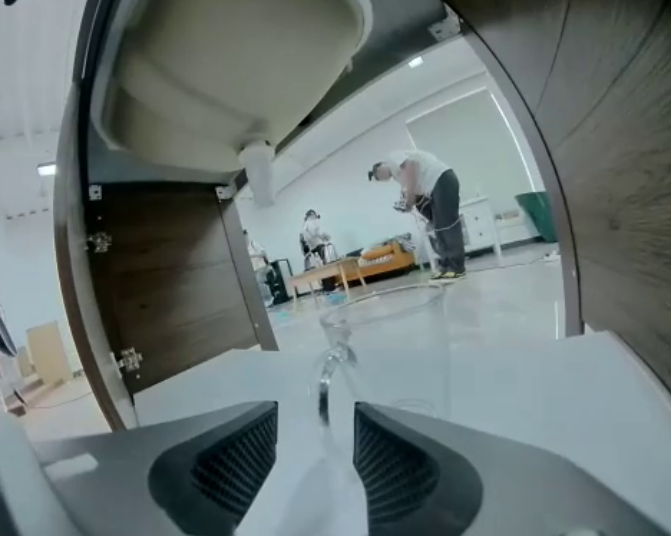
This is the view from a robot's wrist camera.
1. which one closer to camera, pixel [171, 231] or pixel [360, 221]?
pixel [171, 231]
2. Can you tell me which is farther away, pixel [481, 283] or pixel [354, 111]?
pixel [354, 111]
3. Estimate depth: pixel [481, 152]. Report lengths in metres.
2.98
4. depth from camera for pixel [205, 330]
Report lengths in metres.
0.53
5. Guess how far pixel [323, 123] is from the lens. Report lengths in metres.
3.53
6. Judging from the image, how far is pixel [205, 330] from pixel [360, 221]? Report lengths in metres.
3.97
